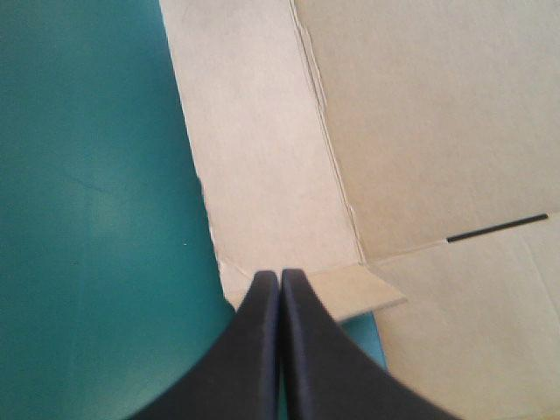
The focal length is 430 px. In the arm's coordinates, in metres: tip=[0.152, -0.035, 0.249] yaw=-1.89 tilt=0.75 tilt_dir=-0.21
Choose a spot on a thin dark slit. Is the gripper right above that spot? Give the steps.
Thin dark slit: pixel (497, 227)
Spot straight below the gripper: (309, 337)
Gap right in the picture ≈ 0.134 m
Gap up in the picture ≈ 0.069 m
Picture right, in the arm's axes = (cos(yaw), sin(yaw)) = (cos(-1.89), sin(-1.89)) = (-0.314, -0.949)
Picture up, in the arm's axes = (-sin(yaw), cos(yaw)) = (0.949, -0.314)
Move = gap right * picture right + gap up * picture up = 0.134 * (-0.314, -0.949) + 0.069 * (0.949, -0.314) = (0.023, -0.149) m
Goal = tip + move = (0.152, -0.035) + (0.023, -0.149) = (0.175, -0.184) m
Distance to move = sqrt(0.023^2 + (-0.149)^2) = 0.151 m
Lined up (within 0.02 m)? 0.151 >= 0.02, so no
